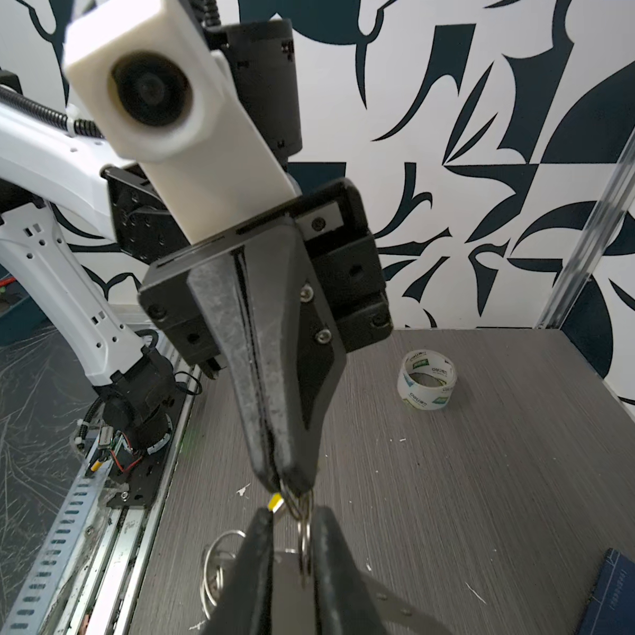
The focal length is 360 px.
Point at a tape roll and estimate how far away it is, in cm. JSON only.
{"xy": [425, 369], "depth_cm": 62.0}
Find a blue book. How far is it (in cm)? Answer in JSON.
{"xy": [633, 607], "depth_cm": 37.4}
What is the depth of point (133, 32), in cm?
8.4
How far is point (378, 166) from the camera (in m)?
0.614
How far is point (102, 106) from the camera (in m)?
0.094
